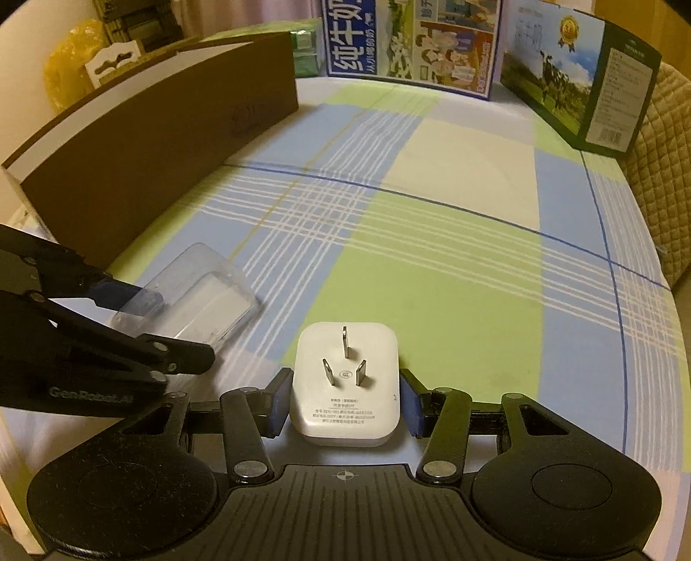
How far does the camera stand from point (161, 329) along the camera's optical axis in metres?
0.191

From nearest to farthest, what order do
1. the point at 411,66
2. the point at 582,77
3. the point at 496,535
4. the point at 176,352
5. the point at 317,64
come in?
1. the point at 496,535
2. the point at 176,352
3. the point at 582,77
4. the point at 411,66
5. the point at 317,64

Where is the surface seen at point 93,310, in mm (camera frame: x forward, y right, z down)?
(204, -208, 11)

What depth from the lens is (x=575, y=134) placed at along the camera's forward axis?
31.4cm

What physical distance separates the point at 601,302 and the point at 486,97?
1.247 ft

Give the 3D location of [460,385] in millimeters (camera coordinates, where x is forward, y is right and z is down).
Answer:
(168, 63, 50)

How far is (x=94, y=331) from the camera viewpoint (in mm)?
92

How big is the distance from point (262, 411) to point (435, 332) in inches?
4.87

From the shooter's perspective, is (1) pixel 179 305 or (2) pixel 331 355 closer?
(2) pixel 331 355

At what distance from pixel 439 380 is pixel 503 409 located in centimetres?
9.2

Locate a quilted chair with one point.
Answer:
(665, 173)

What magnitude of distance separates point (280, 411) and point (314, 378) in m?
0.025

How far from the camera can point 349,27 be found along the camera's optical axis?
38.1 cm

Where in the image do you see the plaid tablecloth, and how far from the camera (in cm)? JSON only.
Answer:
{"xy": [432, 216], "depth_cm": 24.8}

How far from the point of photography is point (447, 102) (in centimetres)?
39.6

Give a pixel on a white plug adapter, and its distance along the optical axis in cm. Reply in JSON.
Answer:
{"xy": [346, 384], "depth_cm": 12.7}

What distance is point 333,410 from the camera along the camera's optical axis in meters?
0.120

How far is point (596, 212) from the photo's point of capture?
25.3 centimetres

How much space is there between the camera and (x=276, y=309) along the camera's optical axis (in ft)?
0.664

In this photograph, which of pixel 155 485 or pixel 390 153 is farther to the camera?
pixel 390 153
